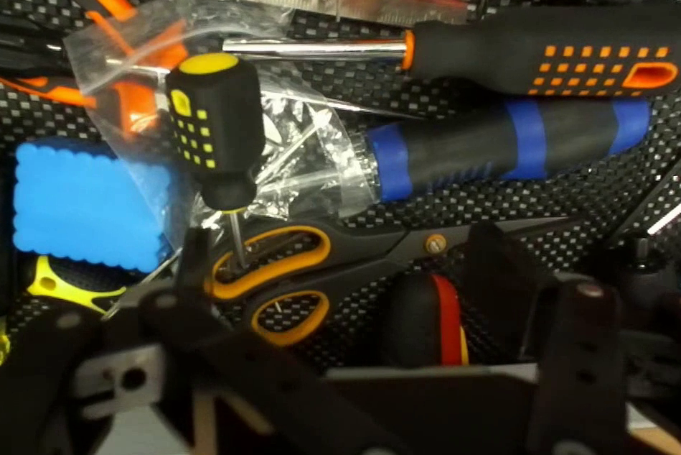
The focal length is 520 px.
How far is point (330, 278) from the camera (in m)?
0.250
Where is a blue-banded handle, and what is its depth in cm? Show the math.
Location: (494, 148)
Opposite edges: (375, 162), (650, 119)
Size in pixels = √((650 − 375)² + (162 − 119)²) = 278 px
Physical size ≈ 10.7 cm
Depth = focal length × physical size / size in pixels = 520 × 10.7 / 278 = 20.0 cm
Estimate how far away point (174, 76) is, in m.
0.170
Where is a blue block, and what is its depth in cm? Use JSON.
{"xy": [88, 205], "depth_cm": 20.8}
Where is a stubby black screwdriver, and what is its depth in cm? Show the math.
Location: (219, 126)
Opposite edges: (187, 163), (261, 154)
Size in pixels = √((261 − 187)² + (163 − 154)²) = 75 px
Physical size ≈ 2.6 cm
Depth = focal length × physical size / size in pixels = 520 × 2.6 / 75 = 18.0 cm
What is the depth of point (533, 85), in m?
0.192
